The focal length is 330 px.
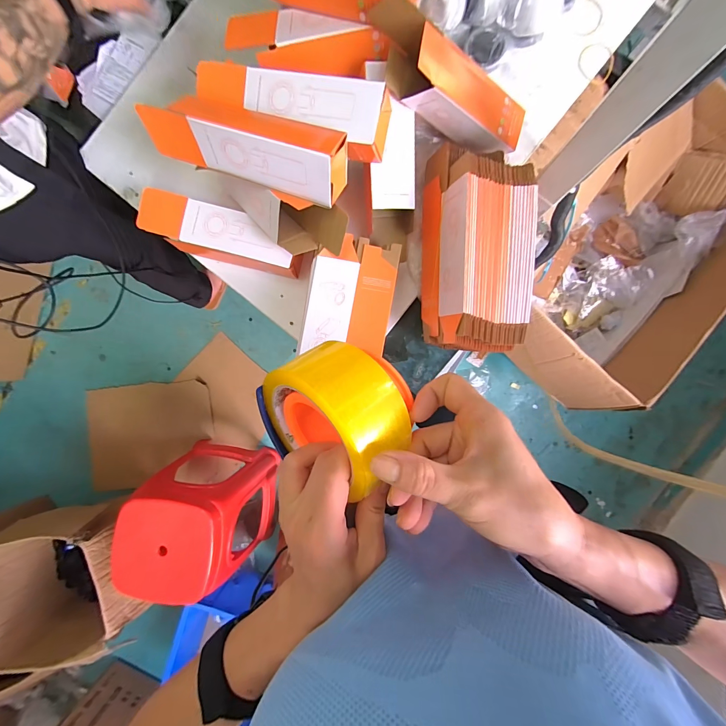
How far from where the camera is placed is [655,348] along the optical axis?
0.93 m

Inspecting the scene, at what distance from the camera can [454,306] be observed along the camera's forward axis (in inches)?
17.27

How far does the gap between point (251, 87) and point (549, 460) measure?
136.7 cm

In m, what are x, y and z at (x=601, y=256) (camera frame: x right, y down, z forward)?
(0.733, -0.327, 1.020)

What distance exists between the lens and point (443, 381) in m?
0.23

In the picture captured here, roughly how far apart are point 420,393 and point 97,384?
1596 millimetres

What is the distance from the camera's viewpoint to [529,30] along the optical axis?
444mm

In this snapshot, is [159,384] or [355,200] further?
[159,384]

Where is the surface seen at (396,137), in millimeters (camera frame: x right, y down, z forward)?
(44, -297, 438)

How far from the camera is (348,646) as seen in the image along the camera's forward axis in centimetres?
16.9

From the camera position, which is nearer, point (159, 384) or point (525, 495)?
point (525, 495)

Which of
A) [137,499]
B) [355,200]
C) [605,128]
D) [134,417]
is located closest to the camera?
[605,128]

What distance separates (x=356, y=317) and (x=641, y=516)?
4.467 feet

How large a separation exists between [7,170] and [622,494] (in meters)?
1.76

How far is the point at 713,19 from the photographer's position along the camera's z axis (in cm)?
22.1

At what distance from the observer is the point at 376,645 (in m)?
0.17

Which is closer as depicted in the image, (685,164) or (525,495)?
(525,495)

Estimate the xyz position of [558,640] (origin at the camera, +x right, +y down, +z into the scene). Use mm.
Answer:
(89, 126, 151)

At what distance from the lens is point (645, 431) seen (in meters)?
1.20

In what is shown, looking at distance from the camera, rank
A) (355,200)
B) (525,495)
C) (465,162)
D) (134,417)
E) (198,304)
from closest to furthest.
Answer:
(525,495), (465,162), (355,200), (198,304), (134,417)

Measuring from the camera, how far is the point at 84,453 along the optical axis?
4.695ft

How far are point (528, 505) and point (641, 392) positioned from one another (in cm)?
93.5

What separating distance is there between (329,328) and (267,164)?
0.21 m
